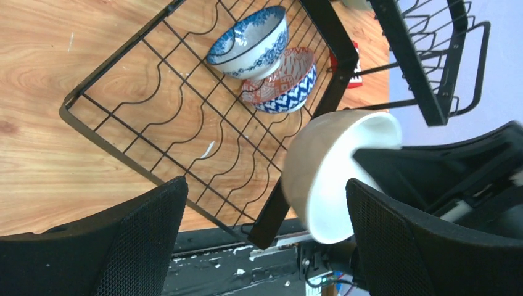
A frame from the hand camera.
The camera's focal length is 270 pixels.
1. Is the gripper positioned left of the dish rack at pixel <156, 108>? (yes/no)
No
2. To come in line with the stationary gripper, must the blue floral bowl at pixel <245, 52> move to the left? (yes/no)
No
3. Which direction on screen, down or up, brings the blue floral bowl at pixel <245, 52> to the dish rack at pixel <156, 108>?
down
